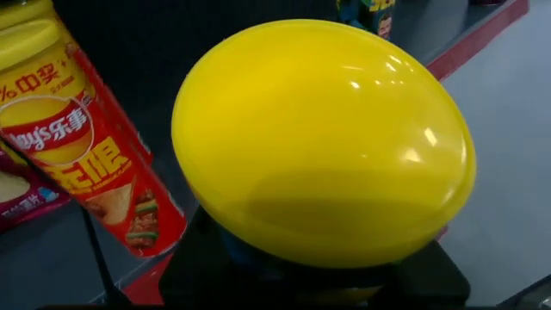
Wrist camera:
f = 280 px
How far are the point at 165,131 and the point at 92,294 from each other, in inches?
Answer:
About 9.6 in, straight-line.
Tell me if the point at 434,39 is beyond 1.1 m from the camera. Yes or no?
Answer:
No.
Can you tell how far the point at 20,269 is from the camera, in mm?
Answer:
About 297 mm.
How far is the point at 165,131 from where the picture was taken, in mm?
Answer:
434 mm, roughly.
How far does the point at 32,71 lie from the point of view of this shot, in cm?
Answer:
The camera is 14.8 cm from the point at 32,71.
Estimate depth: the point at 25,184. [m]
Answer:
Roughly 0.329 m.
